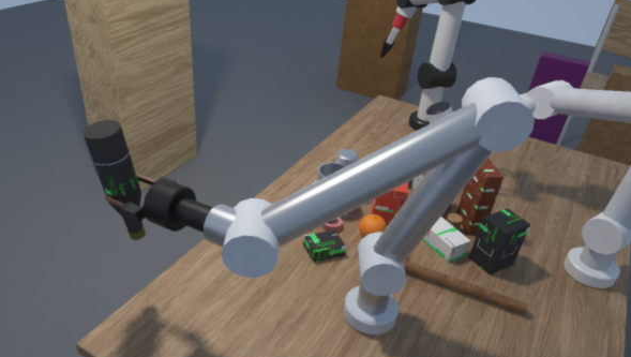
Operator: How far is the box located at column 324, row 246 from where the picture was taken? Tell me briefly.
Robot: 1137 millimetres.
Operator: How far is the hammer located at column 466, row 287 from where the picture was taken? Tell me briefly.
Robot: 1082 millimetres.
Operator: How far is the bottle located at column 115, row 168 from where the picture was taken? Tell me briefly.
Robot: 797 millimetres.
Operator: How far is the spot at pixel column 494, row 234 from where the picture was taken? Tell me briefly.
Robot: 1116 millimetres.
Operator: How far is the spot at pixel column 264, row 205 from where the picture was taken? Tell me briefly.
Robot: 742 millimetres.
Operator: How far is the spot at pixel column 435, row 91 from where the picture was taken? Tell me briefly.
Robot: 1666 millimetres.
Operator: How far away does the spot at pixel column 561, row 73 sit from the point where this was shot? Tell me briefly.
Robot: The depth is 2290 millimetres.
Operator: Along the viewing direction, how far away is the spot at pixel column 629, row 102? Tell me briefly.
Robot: I'd say 1047 millimetres.
